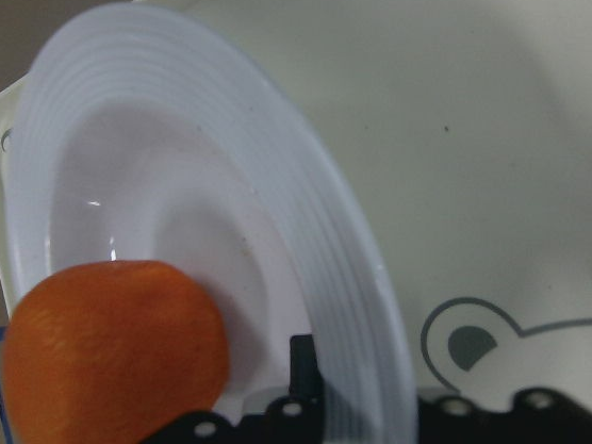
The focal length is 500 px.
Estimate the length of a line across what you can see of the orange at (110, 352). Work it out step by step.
True size ≈ 7.4 cm
Edge pixels: (3, 352), (228, 352)
Size in the image = 228 − 3 = 225 px
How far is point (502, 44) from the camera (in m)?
0.16
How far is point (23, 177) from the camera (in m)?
0.21
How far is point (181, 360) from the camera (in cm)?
16.1
